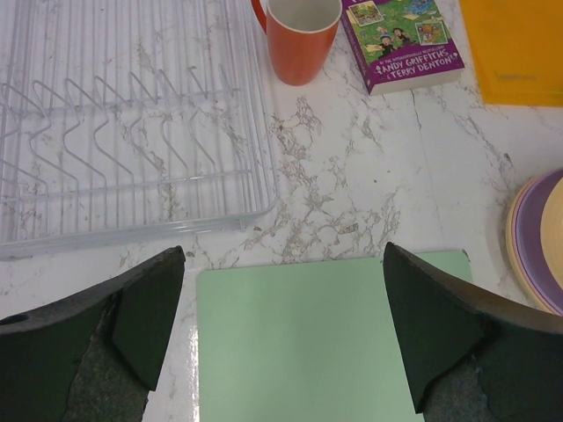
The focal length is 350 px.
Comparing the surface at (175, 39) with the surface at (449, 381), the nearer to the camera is the surface at (449, 381).
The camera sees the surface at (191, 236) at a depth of 38.5 centimetres.
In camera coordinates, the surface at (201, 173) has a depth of 41.0 centimetres.
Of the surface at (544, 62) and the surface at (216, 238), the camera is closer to the surface at (216, 238).
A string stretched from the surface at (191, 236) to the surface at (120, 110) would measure 19.1 centimetres.
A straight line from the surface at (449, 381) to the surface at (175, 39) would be 50.9 centimetres long.
